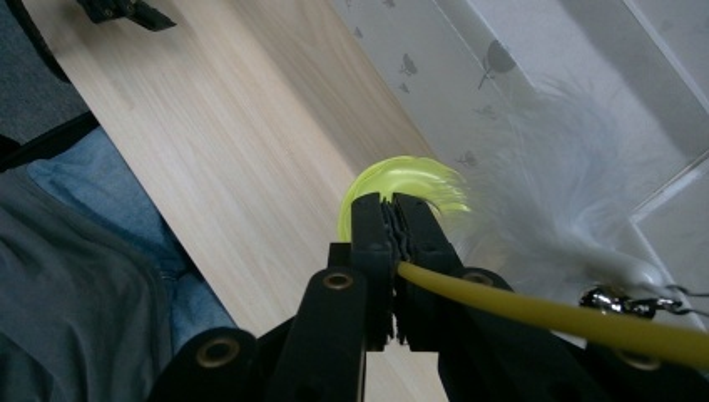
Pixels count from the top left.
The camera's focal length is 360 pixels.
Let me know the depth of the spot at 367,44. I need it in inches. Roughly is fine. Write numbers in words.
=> Fourteen inches
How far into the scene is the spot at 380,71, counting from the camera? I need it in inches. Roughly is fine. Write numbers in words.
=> Fifteen inches
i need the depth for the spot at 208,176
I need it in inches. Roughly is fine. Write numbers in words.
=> Fifteen inches
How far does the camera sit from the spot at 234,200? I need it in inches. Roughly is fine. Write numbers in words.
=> Fifteen inches
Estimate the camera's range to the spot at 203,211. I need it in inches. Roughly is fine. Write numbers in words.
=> Fifteen inches
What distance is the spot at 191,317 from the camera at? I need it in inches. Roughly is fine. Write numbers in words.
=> Sixteen inches
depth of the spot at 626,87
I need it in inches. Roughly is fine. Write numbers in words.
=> Fifteen inches
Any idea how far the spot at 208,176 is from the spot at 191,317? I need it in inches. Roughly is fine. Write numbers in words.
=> Six inches
